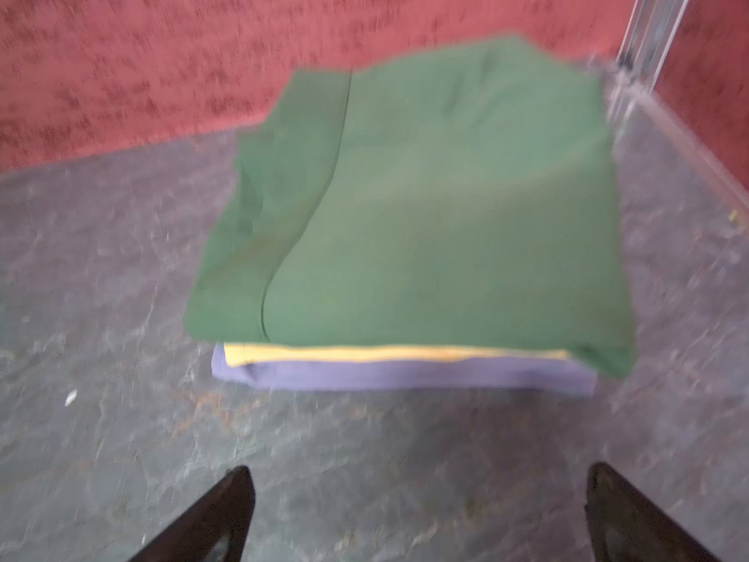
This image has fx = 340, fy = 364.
**Question:** Quick check: fingertips to the dark green cloth skirt at (433, 219), along the approach axis, how far in centimetres? No need to be exact. Leave out the unit.
**Answer:** 9

**Question:** the lavender-grey cloth skirt at (408, 375) less than 20 cm from the end effector fingertips
**Answer:** Yes

**Question:** Move the end effector until it points at the dark green cloth skirt at (433, 219) — how far in each direction, sideways and vertical in centimetres? No need to be exact.
**Answer:** right by 1 / up by 5

